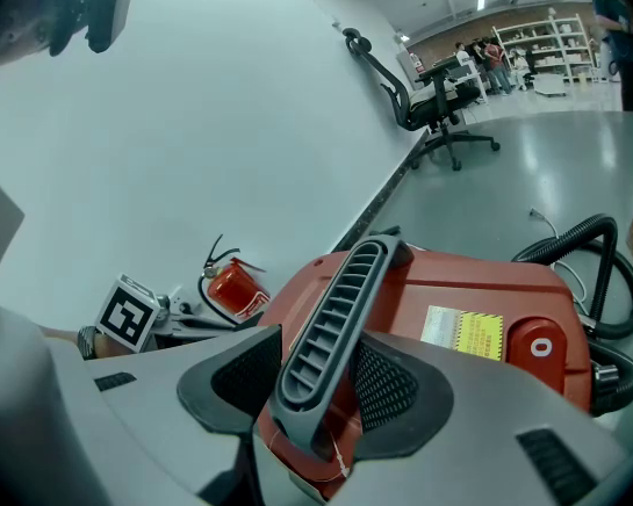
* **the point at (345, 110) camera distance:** 32.2 inches
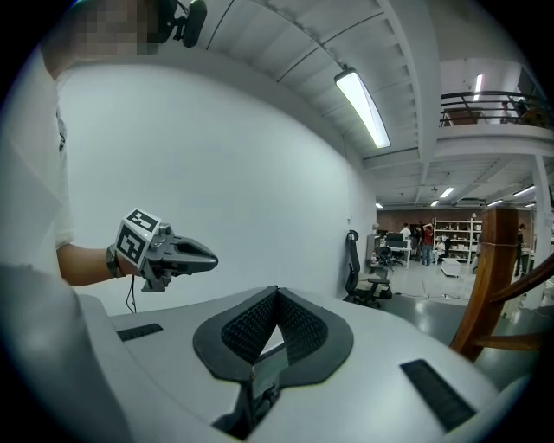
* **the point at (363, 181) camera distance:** 86.2 inches
